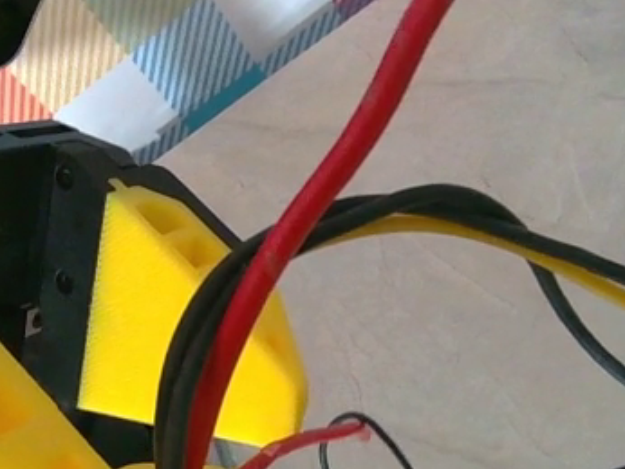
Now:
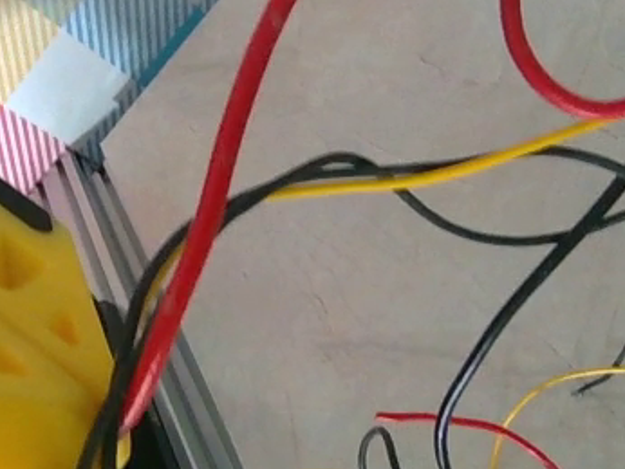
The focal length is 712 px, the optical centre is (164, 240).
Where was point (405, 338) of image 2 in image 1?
[438, 436]
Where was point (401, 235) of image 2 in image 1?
[445, 340]
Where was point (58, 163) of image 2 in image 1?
hidden
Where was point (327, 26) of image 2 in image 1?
[394, 124]
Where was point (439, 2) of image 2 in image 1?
[508, 133]
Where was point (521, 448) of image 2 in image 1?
out of view
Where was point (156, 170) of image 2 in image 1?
hidden
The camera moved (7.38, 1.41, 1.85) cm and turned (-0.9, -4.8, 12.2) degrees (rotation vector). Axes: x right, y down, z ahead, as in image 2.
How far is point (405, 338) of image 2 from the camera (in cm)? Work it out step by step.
In image 1: (438, 436)
Lens distortion: small
Corrected for the turn = (438, 436) rotated by (0.9, 4.8, -12.2) degrees = (543, 361)
Disparity in x = 543 - 405 = 138 px
Pixels from centre = 543 - 164 = 379 px
Depth = (focal length * move right - pixels from centre * move ahead) / disparity = (712 * 7.38 - 379 * 1.85) / 138 = (5254.56 - 701.15) / 138 = 4553.41 / 138 = 33.0 cm
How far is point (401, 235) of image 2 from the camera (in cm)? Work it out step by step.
In image 1: (445, 340)
Lens distortion: small
Corrected for the turn = (445, 340) rotated by (0.9, 4.8, -12.2) degrees = (530, 262)
Disparity in x = 530 - 401 = 129 px
Pixels from centre = 530 - 164 = 366 px
Depth = (focal length * move right - pixels from centre * move ahead) / disparity = (712 * 7.38 - 366 * 1.85) / 129 = (5254.56 - 677.1) / 129 = 4577.46 / 129 = 35.5 cm
